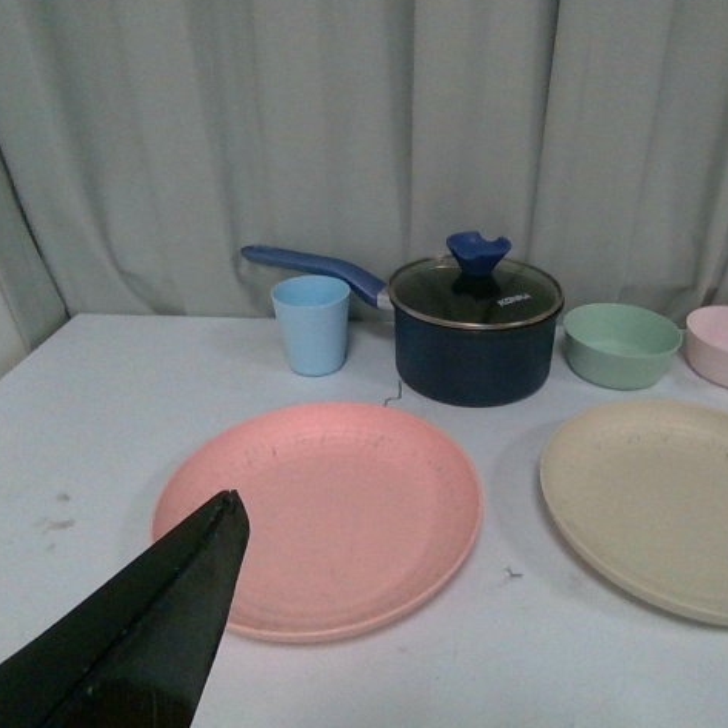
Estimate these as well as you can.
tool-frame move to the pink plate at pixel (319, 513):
Left: 87 mm, down: 249 mm and forward: 261 mm
